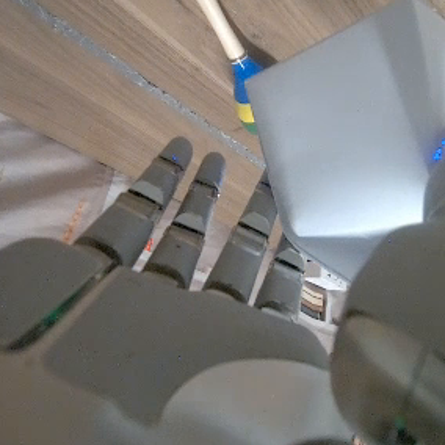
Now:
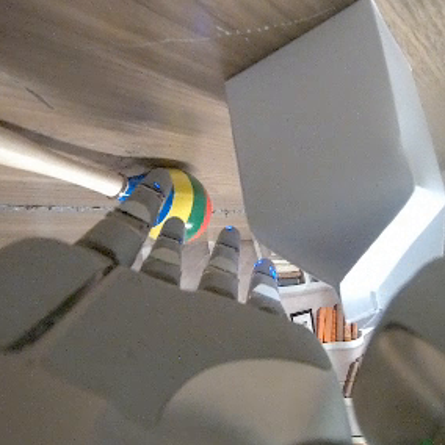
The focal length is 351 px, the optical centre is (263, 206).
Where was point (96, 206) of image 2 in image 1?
[194, 109]
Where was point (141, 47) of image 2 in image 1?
out of view
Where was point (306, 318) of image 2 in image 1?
hidden
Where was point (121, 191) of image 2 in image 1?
[240, 58]
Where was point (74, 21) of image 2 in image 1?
out of view
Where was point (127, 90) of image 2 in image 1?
out of view
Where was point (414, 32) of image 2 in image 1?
out of view
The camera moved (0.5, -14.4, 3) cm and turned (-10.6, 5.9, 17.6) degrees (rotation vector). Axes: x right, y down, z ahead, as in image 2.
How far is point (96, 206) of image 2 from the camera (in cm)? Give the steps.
Same point in image 1: (194, 109)
Lens distortion: small, but non-square pixels can throw off triangulation
Depth: about 35.3 cm
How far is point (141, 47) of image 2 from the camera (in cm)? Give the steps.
Same point in image 1: out of view, so can't triangulate
Depth: about 14.5 cm
